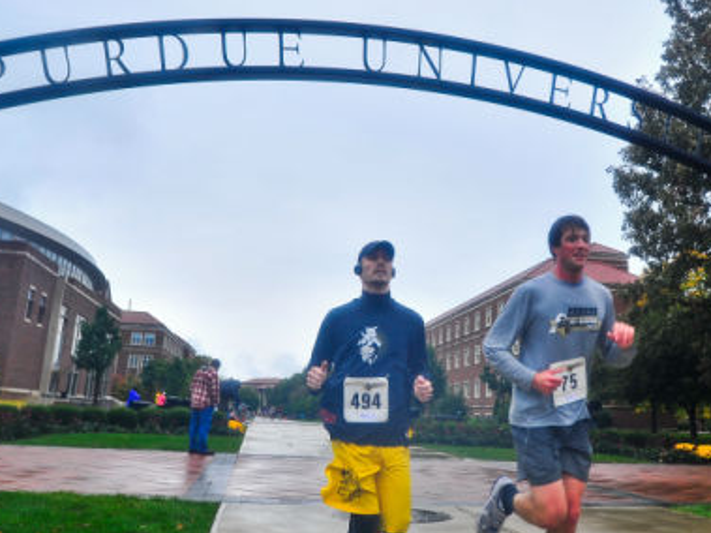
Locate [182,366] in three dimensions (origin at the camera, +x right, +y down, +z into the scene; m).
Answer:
(-10.65, 6.19, 44.21)

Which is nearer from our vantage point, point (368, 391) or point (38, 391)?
point (368, 391)

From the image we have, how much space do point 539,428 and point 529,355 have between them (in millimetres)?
390

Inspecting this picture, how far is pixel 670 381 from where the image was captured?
29081mm

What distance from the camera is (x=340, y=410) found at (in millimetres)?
3424

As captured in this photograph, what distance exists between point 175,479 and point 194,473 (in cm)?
86

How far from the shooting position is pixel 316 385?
3.54 metres

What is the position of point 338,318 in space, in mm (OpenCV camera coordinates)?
(-76, 270, 3676)

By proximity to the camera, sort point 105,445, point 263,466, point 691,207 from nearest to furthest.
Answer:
point 263,466 → point 105,445 → point 691,207

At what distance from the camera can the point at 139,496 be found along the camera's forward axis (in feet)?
23.6

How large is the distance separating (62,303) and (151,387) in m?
8.58

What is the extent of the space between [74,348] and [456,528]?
164 ft

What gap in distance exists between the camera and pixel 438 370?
5482 centimetres

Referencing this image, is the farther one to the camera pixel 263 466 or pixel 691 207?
pixel 691 207

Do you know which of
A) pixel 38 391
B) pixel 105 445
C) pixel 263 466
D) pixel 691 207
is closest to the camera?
pixel 263 466

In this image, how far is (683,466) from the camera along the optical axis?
14.3 m

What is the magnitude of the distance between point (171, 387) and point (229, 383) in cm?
3062

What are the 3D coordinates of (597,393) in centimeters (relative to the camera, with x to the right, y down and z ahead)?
(1165, 602, 3183)

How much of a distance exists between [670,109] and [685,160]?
3.09 feet

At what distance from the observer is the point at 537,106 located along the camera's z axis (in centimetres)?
1171

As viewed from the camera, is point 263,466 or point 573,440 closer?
point 573,440

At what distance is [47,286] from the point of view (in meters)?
43.7

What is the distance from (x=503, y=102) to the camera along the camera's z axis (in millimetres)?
11688
